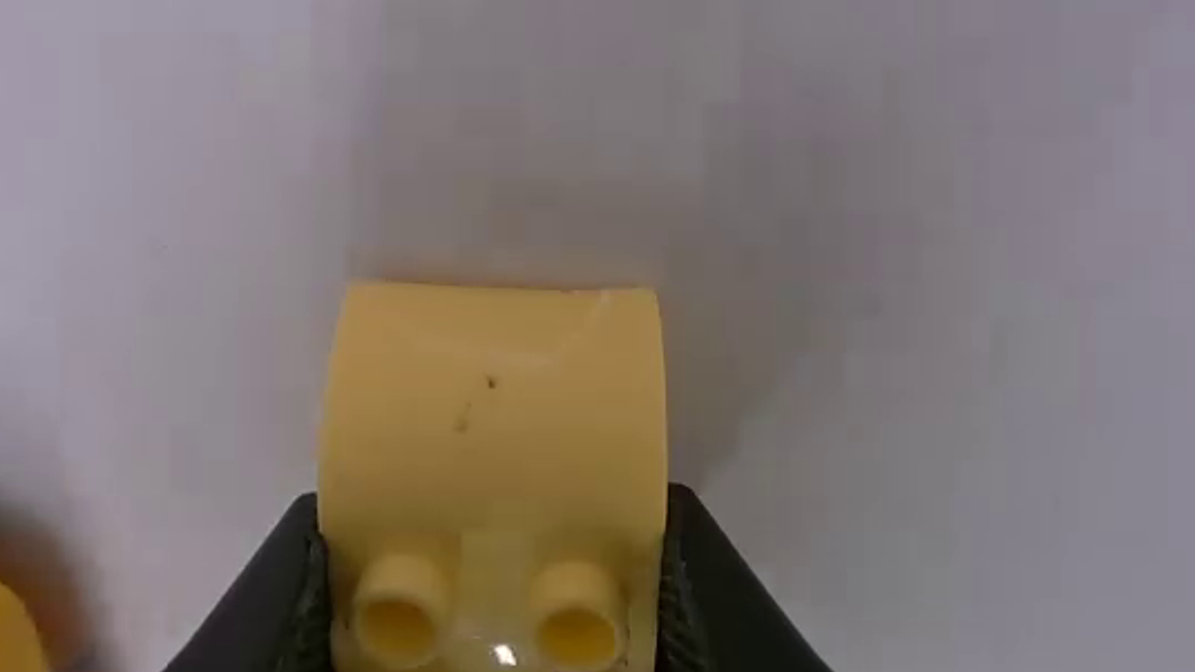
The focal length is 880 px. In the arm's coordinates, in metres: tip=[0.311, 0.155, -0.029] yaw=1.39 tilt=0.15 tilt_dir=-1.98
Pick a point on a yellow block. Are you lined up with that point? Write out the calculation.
Yellow block: at (490, 398)
Spot straight below the gripper: (498, 541)
Offset right in the image ≈ 0.001 m
Offset up in the image ≈ 0.024 m
Image right, in the arm's axes = (cos(yaw), sin(yaw)) = (cos(1.39), sin(1.39)) = (0.180, 0.984)
Image up, in the arm's axes = (-sin(yaw), cos(yaw)) = (-0.984, 0.180)
Move = offset right · image right + offset up · image up = 0.001 · (0.180, 0.984) + 0.024 · (-0.984, 0.180) = (-0.023, 0.005) m
Goal = tip + move = (0.311, 0.155) + (-0.023, 0.005) = (0.288, 0.160) m
Length of the move = √((-0.023)² + 0.005²) = 0.024 m
Lined up (within 0.02 m)? 0.024 ≥ 0.02, so no
